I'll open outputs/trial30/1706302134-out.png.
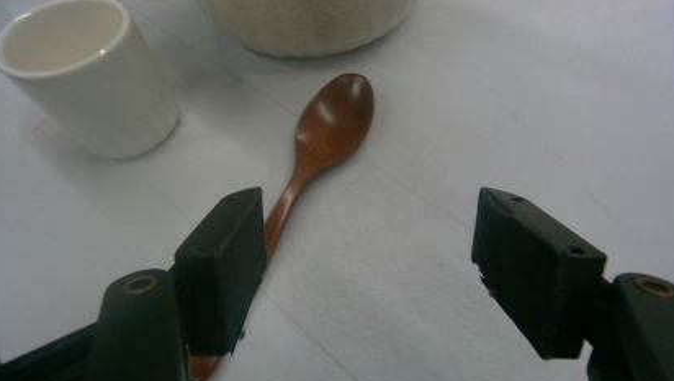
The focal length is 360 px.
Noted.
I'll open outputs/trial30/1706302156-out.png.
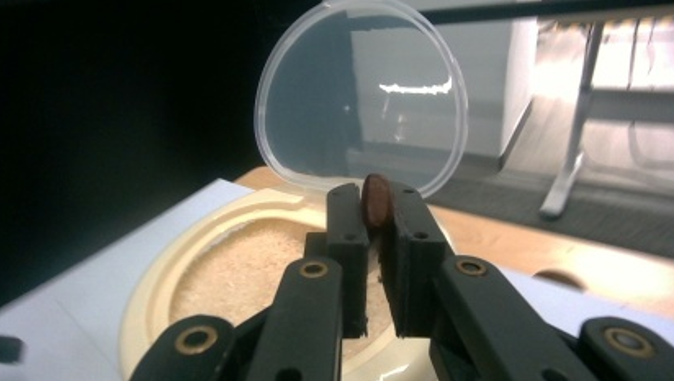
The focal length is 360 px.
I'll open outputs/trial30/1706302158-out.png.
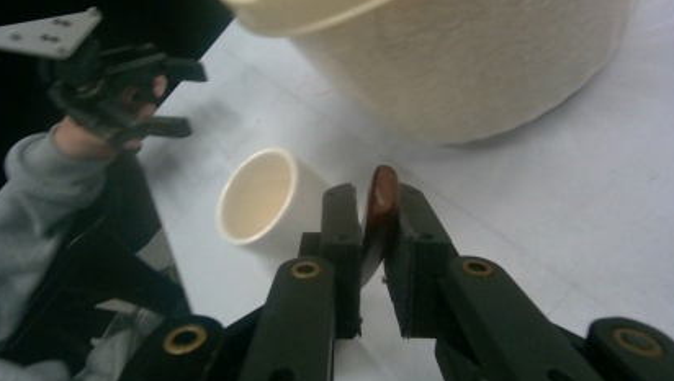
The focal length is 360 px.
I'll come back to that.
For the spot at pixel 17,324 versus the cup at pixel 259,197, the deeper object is the spot at pixel 17,324.
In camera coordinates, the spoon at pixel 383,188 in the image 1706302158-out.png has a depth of 96 millimeters.
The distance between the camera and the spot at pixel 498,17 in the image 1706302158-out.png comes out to 129 millimeters.
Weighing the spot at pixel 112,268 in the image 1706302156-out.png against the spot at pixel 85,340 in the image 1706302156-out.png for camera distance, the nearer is the spot at pixel 85,340 in the image 1706302156-out.png.
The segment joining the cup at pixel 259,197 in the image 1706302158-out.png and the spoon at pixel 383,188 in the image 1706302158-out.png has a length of 159 millimeters.
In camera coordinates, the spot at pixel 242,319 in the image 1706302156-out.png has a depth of 211 millimeters.
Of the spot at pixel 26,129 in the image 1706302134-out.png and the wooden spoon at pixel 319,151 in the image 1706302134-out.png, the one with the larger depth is the spot at pixel 26,129 in the image 1706302134-out.png.
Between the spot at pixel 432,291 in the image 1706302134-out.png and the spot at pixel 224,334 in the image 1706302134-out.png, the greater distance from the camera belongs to the spot at pixel 432,291 in the image 1706302134-out.png.
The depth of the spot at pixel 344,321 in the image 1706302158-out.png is 80 millimeters.
